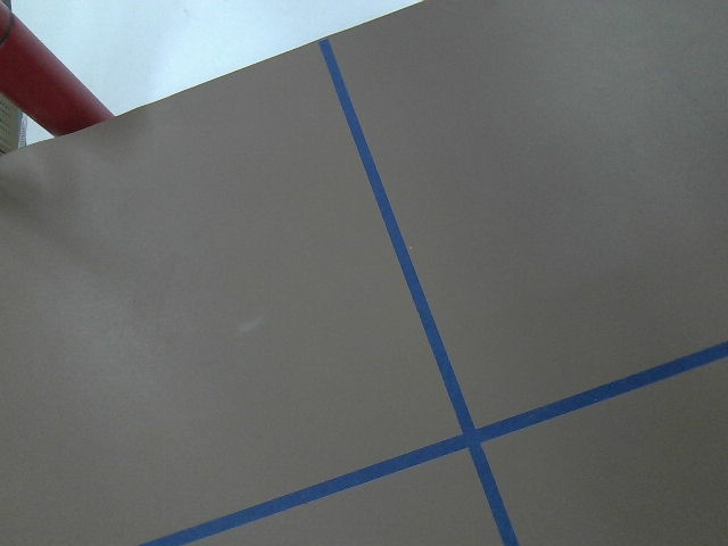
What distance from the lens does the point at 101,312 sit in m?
0.474

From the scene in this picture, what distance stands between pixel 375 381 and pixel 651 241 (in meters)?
0.249

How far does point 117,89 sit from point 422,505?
620 mm

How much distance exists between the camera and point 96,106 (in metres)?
0.572

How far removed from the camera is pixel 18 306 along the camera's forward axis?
0.487 m

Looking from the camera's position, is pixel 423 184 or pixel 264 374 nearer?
pixel 264 374

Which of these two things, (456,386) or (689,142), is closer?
(456,386)

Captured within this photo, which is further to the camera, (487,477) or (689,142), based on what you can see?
(689,142)

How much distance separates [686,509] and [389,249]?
0.288 m

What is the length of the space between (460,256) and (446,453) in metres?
0.158

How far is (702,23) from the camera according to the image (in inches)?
18.89

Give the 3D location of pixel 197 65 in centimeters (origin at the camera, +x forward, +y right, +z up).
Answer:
(67.5, -21.3, 26.9)

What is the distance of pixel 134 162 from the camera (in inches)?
20.41

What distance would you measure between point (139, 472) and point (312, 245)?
23.4cm

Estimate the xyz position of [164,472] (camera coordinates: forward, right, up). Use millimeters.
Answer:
(423, -160, -158)

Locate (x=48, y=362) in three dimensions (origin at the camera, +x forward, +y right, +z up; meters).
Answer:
(0.466, -0.279, -0.077)

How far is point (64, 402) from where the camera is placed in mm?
453

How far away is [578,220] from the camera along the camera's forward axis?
17.29 inches

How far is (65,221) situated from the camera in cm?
50.9

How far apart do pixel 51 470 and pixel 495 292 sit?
394mm

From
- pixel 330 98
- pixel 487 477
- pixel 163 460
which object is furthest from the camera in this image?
pixel 330 98

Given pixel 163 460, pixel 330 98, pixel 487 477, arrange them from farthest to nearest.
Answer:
pixel 330 98, pixel 163 460, pixel 487 477

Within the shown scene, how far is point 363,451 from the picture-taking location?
407 millimetres
